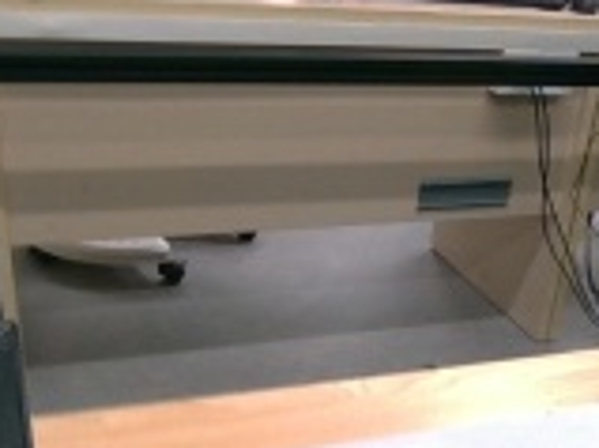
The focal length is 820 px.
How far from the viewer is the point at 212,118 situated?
57.89 inches

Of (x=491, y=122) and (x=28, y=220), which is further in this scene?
(x=491, y=122)

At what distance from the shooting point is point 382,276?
2148mm

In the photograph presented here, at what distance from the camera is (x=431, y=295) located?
2.05 metres

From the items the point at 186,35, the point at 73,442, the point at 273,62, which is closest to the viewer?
the point at 73,442

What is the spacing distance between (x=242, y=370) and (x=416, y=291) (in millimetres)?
588

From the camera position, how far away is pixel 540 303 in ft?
6.10

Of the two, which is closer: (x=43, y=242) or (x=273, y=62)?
(x=273, y=62)

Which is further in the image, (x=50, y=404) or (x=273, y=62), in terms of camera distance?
(x=50, y=404)

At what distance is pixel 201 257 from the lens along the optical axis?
2.19 meters

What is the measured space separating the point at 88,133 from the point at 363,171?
1.682 feet

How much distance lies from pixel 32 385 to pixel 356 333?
703mm

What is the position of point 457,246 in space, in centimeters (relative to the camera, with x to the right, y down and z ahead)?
(43.0, 6.4, 220.4)

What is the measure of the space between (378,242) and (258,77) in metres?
1.29

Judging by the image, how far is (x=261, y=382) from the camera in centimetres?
164.8

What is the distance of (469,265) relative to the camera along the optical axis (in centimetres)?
215.1

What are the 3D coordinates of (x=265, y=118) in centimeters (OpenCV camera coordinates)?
(-5.9, -18.6, 149.6)

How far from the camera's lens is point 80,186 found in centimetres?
145.4

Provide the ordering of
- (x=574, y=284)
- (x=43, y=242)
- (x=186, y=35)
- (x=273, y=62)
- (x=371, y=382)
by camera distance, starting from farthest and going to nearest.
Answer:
(x=574, y=284) → (x=43, y=242) → (x=186, y=35) → (x=273, y=62) → (x=371, y=382)

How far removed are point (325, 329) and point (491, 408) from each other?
1.34 metres

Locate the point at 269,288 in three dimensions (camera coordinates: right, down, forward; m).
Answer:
(-0.073, 0.163, 2.050)

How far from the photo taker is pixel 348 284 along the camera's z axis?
6.854 ft

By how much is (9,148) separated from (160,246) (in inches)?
26.65
